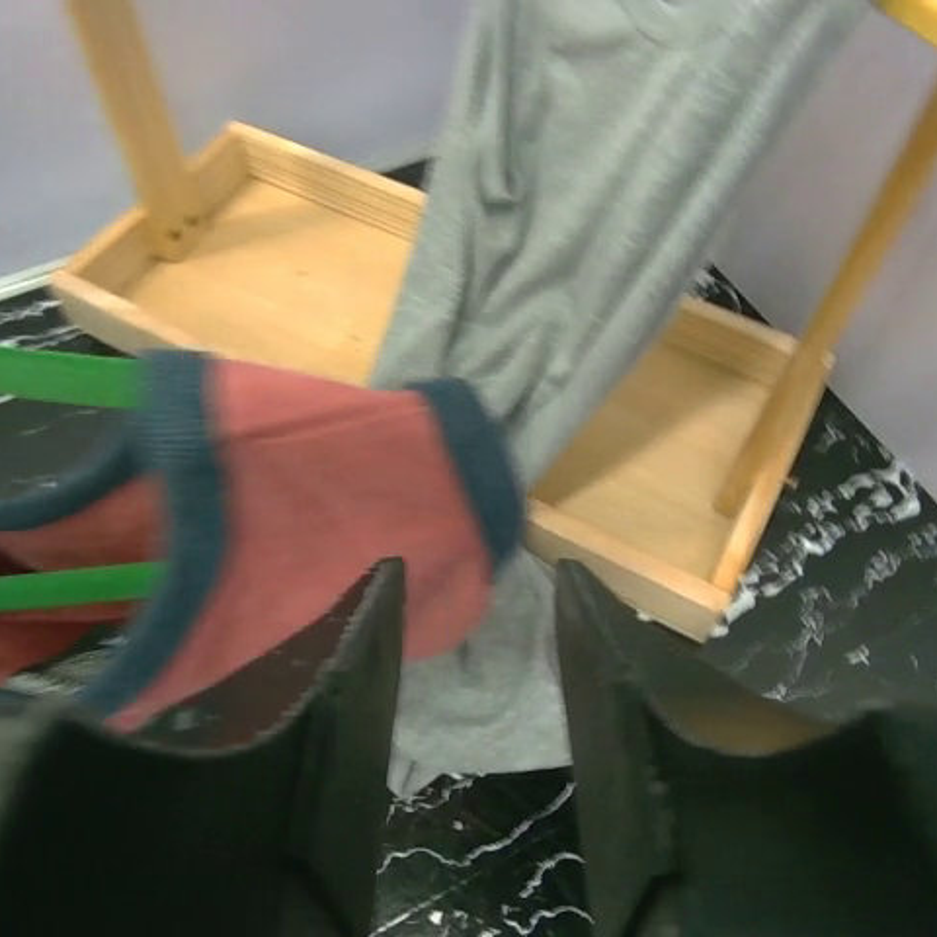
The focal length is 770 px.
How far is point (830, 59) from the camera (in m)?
0.273
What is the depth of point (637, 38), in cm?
35.5
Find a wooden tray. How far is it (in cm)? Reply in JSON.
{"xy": [266, 254], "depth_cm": 68.1}
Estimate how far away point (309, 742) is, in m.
0.071
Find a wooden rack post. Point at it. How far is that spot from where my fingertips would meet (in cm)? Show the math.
Where the fingertips would meet: pixel (478, 576), depth ≈ 14.9 cm
Wooden rack post: pixel (110, 30), depth ≈ 52.3 cm
Forward = object depth − fingertip depth = 52.3 − 14.9 = 37.4 cm
Right of the fingertips ≈ -26.0 cm
Down from the fingertips ≈ -32.9 cm
Distance = √(forward² + right² + down²) = √(37.4² + (-26.0)² + (-32.9)²) = 56.2 cm
